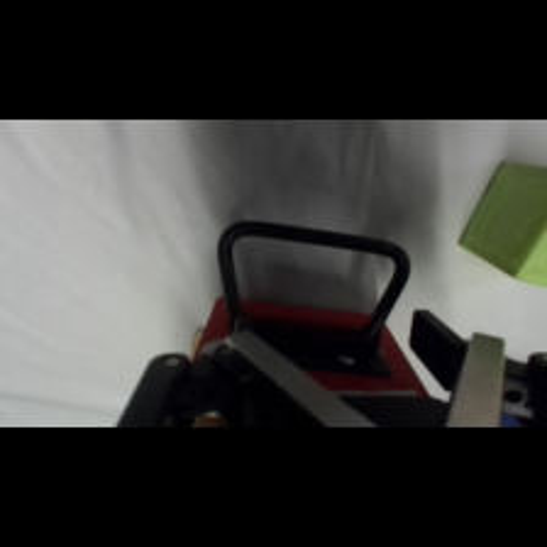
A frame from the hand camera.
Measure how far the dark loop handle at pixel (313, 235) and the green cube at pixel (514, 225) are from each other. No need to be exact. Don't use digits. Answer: one hundred thirteen millimetres
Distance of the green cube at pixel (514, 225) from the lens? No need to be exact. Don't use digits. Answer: one hundred sixty millimetres
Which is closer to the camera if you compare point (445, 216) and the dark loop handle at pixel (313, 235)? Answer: the dark loop handle at pixel (313, 235)
